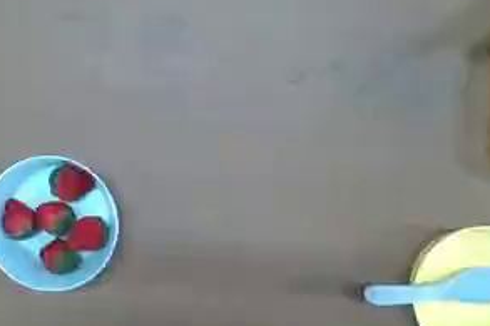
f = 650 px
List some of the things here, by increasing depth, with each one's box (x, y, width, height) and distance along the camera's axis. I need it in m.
- red strawberry: [35, 201, 40, 35], 0.569 m
- red strawberry: [67, 216, 42, 35], 0.570 m
- red strawberry: [50, 164, 45, 38], 0.570 m
- red strawberry: [40, 239, 40, 35], 0.573 m
- red strawberry: [2, 199, 35, 40], 0.577 m

